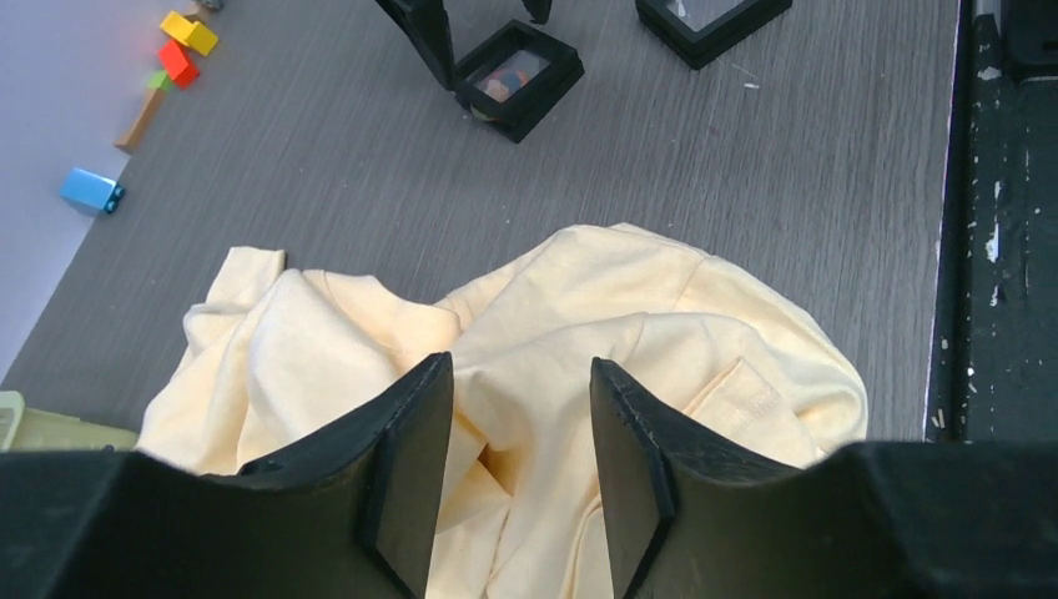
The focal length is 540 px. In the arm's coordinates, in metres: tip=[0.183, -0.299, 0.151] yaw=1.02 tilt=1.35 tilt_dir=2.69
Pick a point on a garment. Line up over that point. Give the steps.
Garment: at (306, 337)
Where the gripper would land: (634, 451)
Gap right in the picture ≈ -0.120 m
Gap up in the picture ≈ 0.042 m
Picture right, in the arm's axes = (cos(yaw), sin(yaw)) = (cos(1.02), sin(1.02)) = (0.523, 0.852)
Picture up, in the arm's axes = (-sin(yaw), cos(yaw)) = (-0.852, 0.523)
Move = gap right × picture right + gap up × picture up = -0.120 × (0.523, 0.852) + 0.042 × (-0.852, 0.523) = (-0.099, -0.080) m
Goal = tip + move = (0.183, -0.299) + (-0.099, -0.080) = (0.084, -0.379) m
Length of the move = √((-0.099)² + (-0.080)²) = 0.127 m
Lined up to begin with (within 0.02 m)? 0.127 ≥ 0.02, so no
